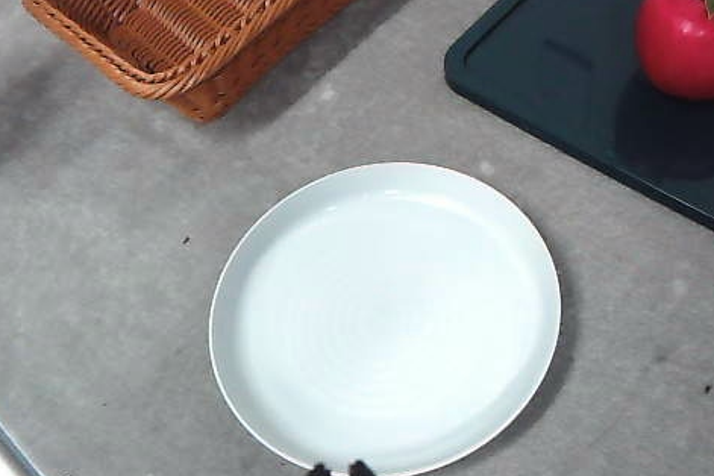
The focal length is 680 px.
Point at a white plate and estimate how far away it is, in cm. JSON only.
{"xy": [387, 317], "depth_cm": 36.9}
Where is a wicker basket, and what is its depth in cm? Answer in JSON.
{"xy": [196, 14], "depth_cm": 50.7}
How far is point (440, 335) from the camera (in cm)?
35.8
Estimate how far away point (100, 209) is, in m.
0.453
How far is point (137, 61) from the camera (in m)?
0.496
